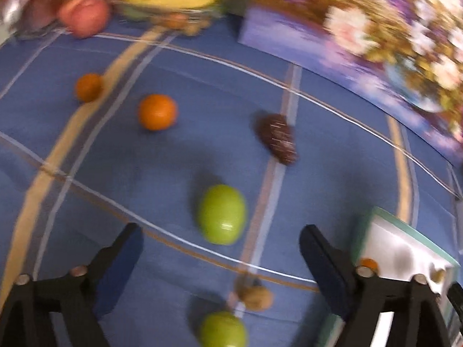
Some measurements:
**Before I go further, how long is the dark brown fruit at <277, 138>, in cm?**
About 5.9 cm

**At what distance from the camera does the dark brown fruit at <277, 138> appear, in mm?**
About 218 mm

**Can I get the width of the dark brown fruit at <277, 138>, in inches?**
About 1.3 in

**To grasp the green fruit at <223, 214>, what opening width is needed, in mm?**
About 41 mm

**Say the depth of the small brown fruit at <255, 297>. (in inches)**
About 6.2 in

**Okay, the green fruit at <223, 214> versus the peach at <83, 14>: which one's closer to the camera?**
The green fruit

